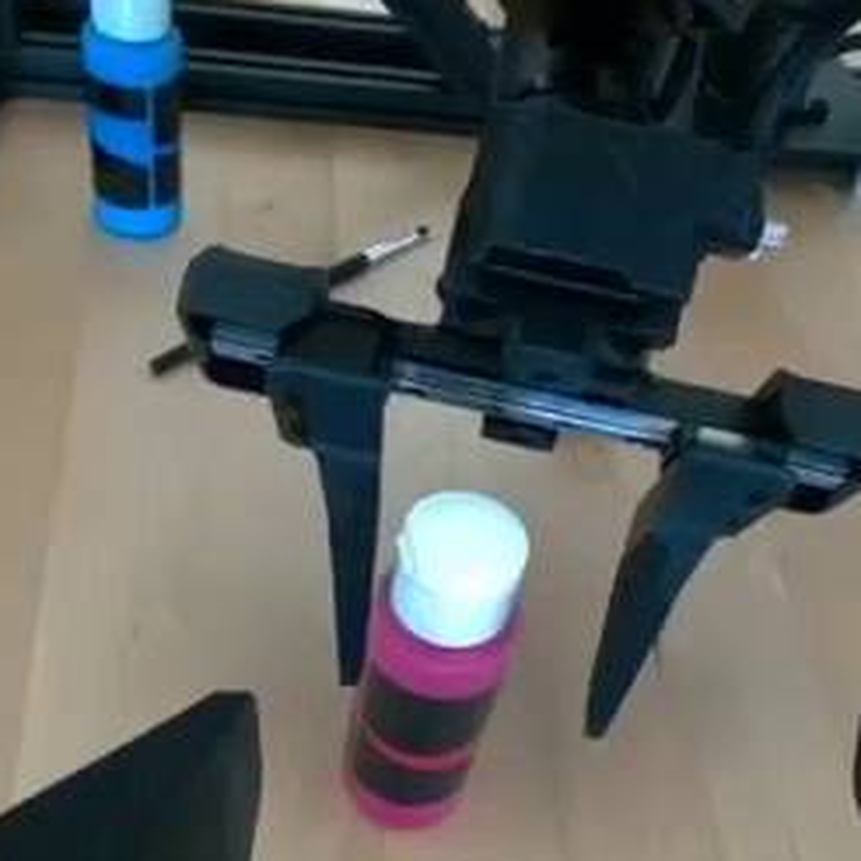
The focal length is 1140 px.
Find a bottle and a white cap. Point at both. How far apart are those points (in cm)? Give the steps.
Bottle: at (442, 624), depth ≈ 24.0 cm
White cap: at (463, 544), depth ≈ 23.5 cm
Difference in the image plane ≈ 1.7 cm
Depth difference = 24.0 - 23.5 = 0.5 cm
Total distance = √(difference in the image plane² + depth difference²) = √(1.7² + 0.5²) = 1.8 cm
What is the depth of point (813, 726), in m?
0.344
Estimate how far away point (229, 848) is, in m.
0.097
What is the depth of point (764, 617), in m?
0.369
